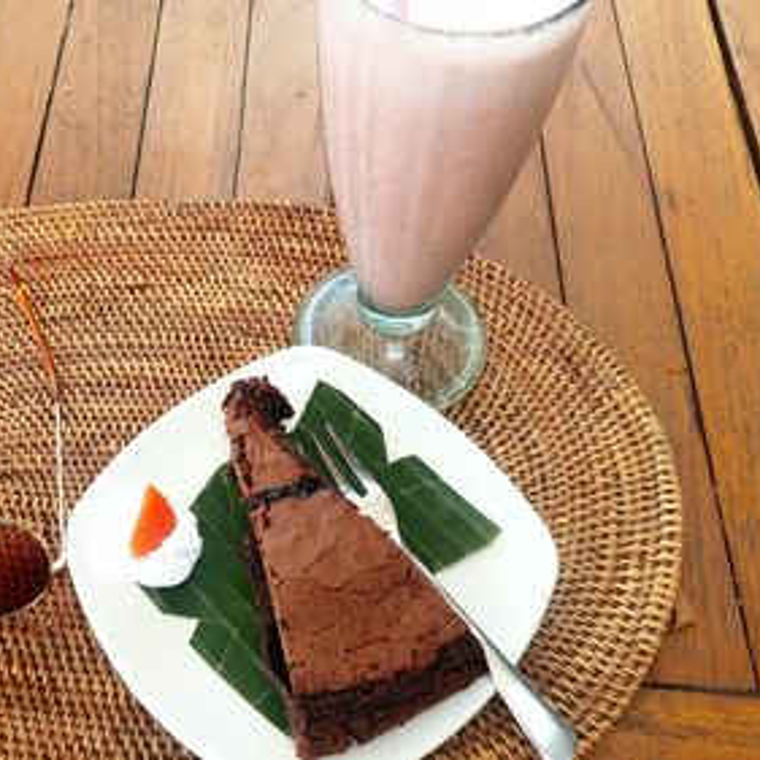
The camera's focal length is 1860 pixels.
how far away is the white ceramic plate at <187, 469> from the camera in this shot 65.3 cm
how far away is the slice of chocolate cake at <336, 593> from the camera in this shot 60.0 cm
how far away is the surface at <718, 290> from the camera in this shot 73.3 cm
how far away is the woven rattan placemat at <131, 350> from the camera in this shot 70.2 cm
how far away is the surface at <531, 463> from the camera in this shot 66.9 cm
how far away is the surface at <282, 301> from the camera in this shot 71.9 cm
